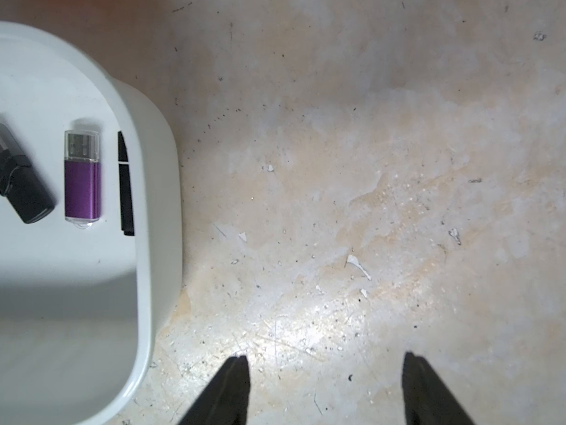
### Which vertical adjustment, up or down in the camera picture, aims the jaws straight at the purple drive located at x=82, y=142?
Options: down | up
up

### How far sideways must you move the gripper to be aligned with the purple drive?
Options: 5.3 inches to the right | 5.3 inches to the left
5.3 inches to the left

### How far does the TCP still need to travel forward to reach the level of the purple drive?
Options: 4.4 inches | 3.0 inches | 6.3 inches | 2.1 inches
4.4 inches

